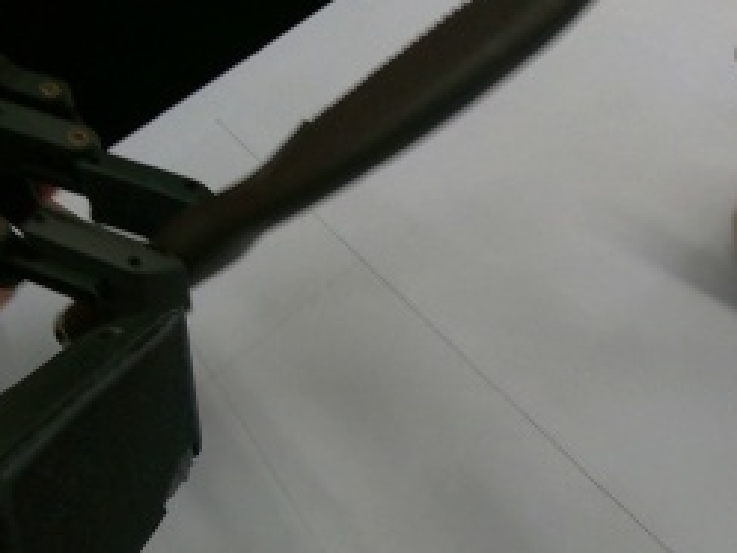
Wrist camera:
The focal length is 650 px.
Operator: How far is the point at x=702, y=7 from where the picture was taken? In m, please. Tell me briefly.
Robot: Its depth is about 0.359 m.
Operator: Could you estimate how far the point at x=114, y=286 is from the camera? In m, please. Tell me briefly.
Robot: Maybe 0.173 m.
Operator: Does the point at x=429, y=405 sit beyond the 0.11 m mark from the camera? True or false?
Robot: true
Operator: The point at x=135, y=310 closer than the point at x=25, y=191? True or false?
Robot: true
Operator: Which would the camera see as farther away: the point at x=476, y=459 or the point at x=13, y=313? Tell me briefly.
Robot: My answer is the point at x=13, y=313.
